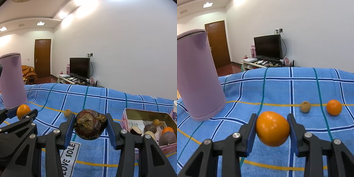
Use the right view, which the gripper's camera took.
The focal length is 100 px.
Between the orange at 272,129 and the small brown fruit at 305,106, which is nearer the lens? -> That would be the orange.
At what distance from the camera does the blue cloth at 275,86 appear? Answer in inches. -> 11.1 in.
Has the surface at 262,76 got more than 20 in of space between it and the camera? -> No.
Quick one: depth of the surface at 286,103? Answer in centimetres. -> 25.2 cm, roughly.
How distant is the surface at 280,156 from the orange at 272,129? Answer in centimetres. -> Roughly 8.7 cm in a straight line.
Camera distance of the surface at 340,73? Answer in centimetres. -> Maybe 25.2 cm.
